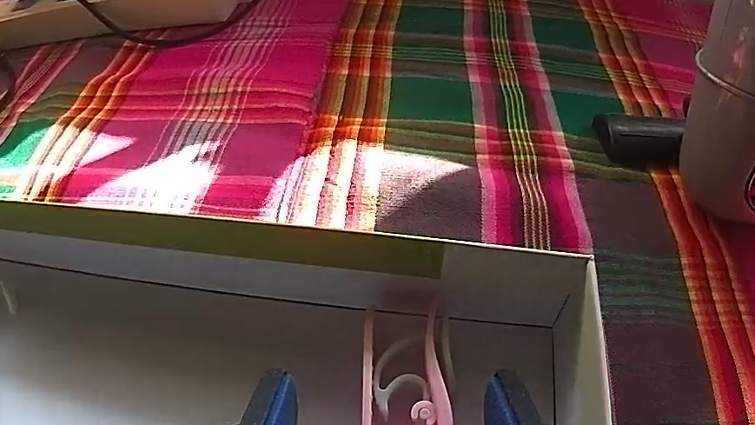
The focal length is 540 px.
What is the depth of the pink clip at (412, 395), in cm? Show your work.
True size ≈ 2.0 cm
Edges: (363, 401), (447, 392)
Size in the image = √((447 − 363)² + (401 − 392)²) = 84 px
Distance from the camera = focal length × true size ÷ size in the image = 540 × 2.0 ÷ 84 = 12.9 cm
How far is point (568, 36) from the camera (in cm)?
27.2
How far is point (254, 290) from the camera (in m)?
0.154
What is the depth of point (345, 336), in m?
0.151
